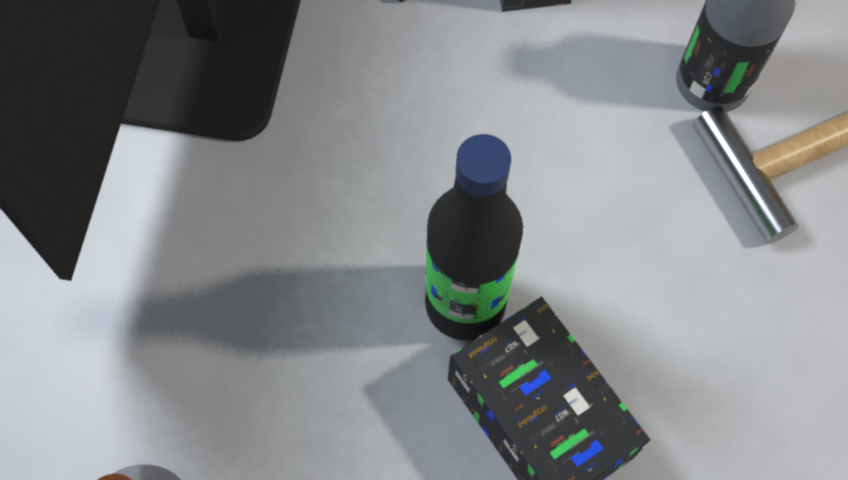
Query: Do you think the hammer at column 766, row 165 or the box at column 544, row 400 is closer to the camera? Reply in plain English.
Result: Of the hammer at column 766, row 165 and the box at column 544, row 400, the one in front from the camera's view is the box.
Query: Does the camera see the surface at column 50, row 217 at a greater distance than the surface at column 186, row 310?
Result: No.
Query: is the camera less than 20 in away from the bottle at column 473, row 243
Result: No.
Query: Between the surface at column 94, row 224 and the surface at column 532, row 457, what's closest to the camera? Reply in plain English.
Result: In the depth comparison of the surface at column 94, row 224 and the surface at column 532, row 457, the closer one is the surface at column 532, row 457.
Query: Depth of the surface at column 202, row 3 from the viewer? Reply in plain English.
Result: In camera coordinates, the surface at column 202, row 3 has a depth of 32.8 in.
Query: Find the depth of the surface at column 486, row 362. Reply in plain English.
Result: Along the camera's viewing axis, the surface at column 486, row 362 is 28.5 in out.
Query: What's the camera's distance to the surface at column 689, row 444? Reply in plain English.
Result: From the lens, the surface at column 689, row 444 is about 30.1 in away.
